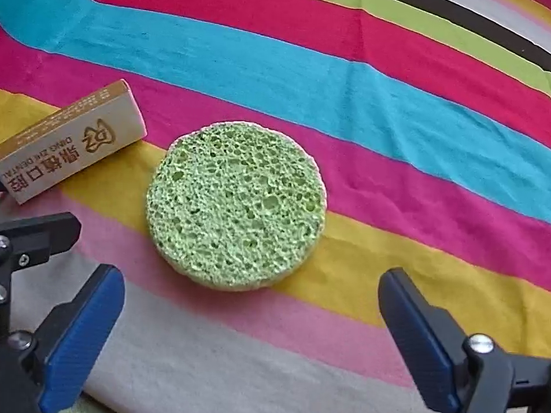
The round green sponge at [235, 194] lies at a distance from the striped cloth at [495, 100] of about 201 mm.
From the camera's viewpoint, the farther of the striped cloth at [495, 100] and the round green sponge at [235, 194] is the striped cloth.
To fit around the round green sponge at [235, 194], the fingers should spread 76 mm.
